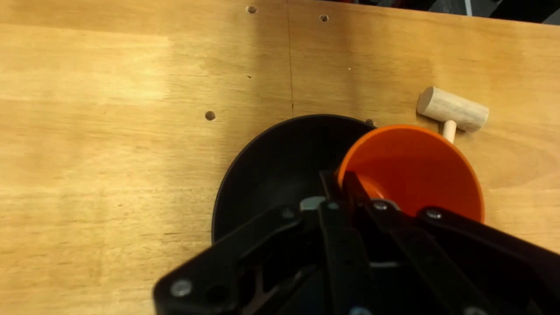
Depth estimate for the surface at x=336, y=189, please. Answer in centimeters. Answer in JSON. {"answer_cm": 14.6}
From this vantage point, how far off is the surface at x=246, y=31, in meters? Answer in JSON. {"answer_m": 0.340}
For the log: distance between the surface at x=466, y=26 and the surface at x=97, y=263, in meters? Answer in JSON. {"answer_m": 0.469}
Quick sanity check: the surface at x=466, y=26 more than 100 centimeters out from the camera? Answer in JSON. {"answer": false}
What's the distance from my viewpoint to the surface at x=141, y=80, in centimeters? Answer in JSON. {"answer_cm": 30.2}
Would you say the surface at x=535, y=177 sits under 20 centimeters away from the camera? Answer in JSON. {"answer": false}
